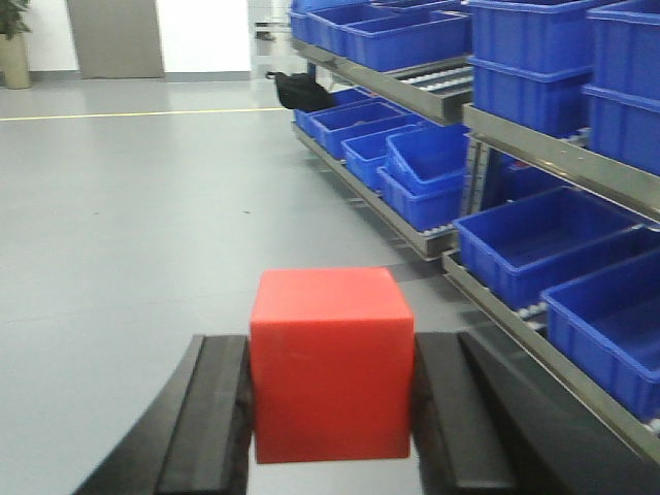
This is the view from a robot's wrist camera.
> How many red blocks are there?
Just one
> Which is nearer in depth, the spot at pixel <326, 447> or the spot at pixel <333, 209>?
the spot at pixel <326, 447>
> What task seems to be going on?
A gripper seems to be holding and moving a red block.
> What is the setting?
An indoor storage area with a grey floor
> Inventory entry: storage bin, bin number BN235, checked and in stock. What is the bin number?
The bin number is BN235.
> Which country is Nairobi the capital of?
Nairobi is the capital of Kenya.
